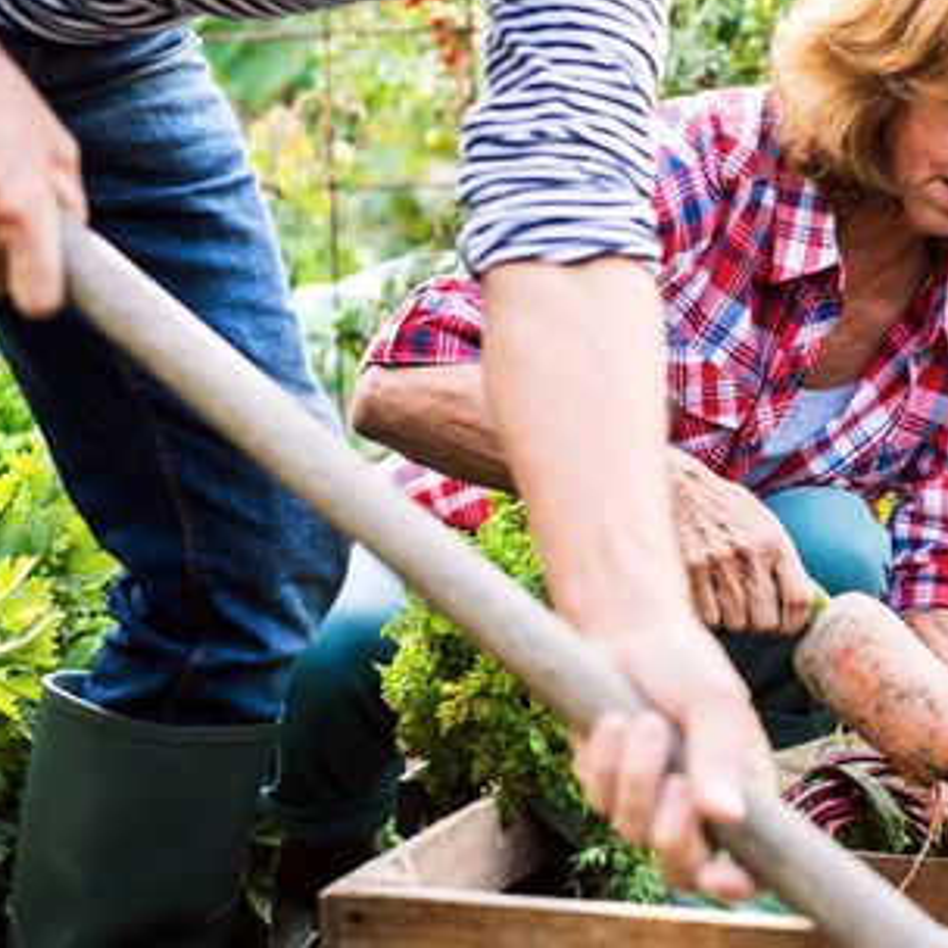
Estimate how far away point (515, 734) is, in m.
2.113
